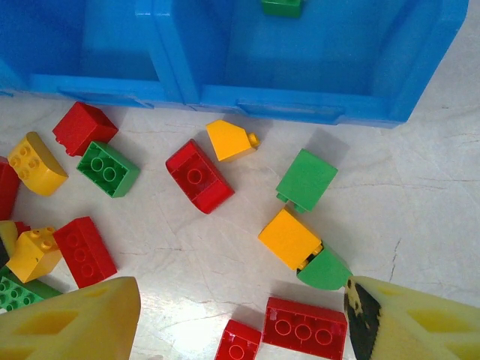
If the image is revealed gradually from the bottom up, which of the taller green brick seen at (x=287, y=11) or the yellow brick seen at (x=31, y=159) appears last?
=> the taller green brick
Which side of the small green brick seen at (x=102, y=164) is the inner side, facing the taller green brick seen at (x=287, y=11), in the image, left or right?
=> right
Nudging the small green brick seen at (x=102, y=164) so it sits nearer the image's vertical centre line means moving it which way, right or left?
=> right
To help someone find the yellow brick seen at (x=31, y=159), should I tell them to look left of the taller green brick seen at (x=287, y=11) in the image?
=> yes
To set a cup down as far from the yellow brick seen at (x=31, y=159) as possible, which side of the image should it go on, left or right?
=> right
